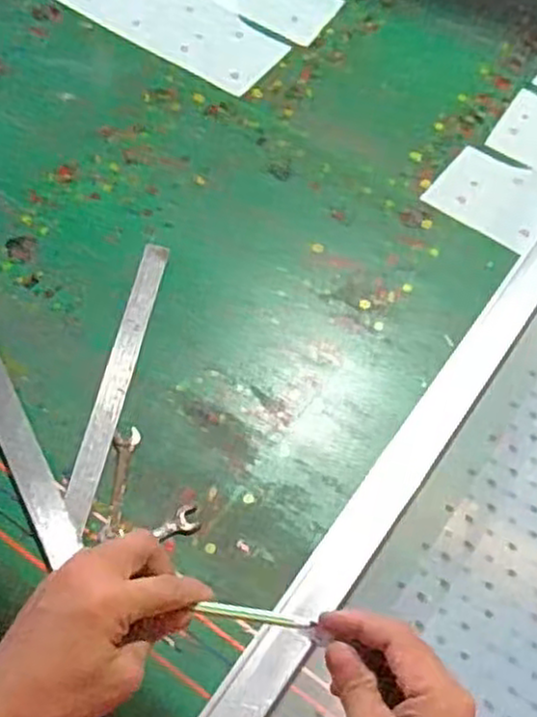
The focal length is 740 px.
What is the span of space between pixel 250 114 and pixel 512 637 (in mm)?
616

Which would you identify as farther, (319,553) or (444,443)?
(444,443)

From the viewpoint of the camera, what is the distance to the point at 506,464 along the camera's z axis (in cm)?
68.7

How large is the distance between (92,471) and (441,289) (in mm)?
396

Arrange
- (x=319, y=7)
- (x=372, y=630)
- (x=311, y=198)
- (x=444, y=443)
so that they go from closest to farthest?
(x=372, y=630)
(x=444, y=443)
(x=311, y=198)
(x=319, y=7)

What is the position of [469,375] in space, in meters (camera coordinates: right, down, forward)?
(0.186, 0.018, 0.711)

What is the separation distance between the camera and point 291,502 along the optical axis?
2.126 feet

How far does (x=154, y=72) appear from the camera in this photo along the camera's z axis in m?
0.888

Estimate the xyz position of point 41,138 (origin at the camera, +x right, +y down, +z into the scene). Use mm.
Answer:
(-254, -243, 828)

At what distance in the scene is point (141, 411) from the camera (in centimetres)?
67.2

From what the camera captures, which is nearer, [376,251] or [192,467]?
[192,467]

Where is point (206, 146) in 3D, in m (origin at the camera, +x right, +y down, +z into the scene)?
(-0.071, -0.234, 0.844)

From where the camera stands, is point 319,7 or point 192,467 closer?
point 192,467

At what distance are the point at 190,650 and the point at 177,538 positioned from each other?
0.096 m

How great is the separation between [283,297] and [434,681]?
450mm

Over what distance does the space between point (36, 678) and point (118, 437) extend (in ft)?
1.078

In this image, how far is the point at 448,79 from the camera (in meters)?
0.926

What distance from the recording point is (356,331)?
0.743 metres

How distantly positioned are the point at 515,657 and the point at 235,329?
38.1cm

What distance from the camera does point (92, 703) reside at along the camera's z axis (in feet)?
1.163

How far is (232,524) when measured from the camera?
63.1cm

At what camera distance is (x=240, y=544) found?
0.621 m

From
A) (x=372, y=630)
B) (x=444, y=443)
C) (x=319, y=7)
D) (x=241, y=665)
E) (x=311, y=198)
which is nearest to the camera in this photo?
(x=372, y=630)
